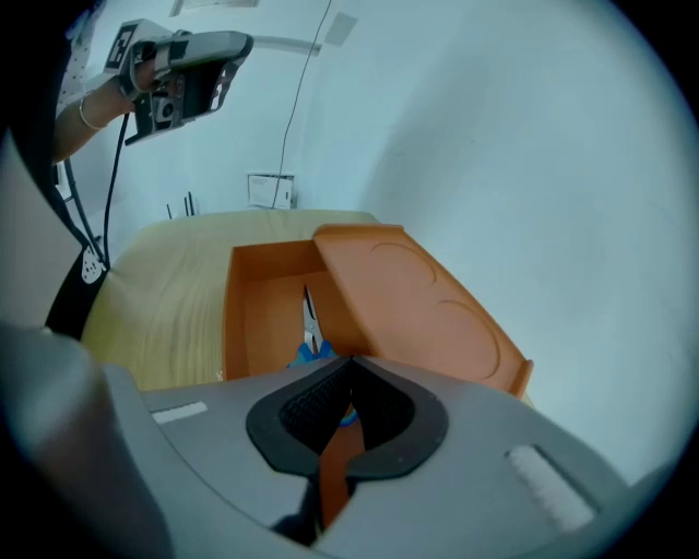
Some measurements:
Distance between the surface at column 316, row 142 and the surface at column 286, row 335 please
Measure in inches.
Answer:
38.2 in
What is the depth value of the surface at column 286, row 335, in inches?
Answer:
6.2 in
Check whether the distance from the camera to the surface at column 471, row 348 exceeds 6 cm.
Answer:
yes
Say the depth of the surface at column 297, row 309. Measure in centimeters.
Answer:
18.3 cm
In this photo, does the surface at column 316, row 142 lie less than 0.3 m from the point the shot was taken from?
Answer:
no
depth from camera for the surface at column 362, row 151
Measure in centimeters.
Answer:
45.0 cm
